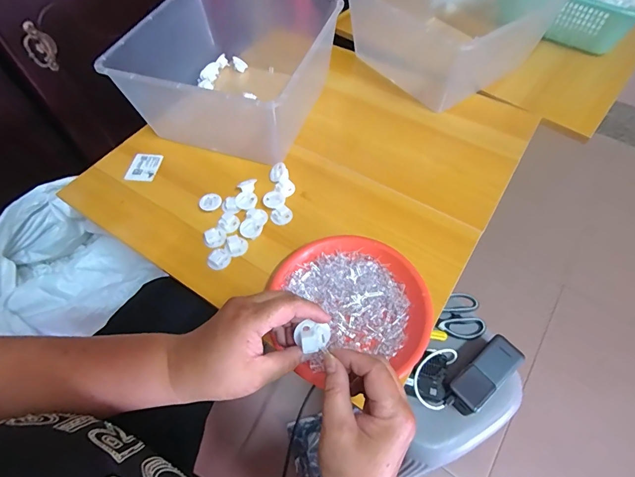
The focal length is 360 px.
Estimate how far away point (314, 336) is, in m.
0.311
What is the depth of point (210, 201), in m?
0.542
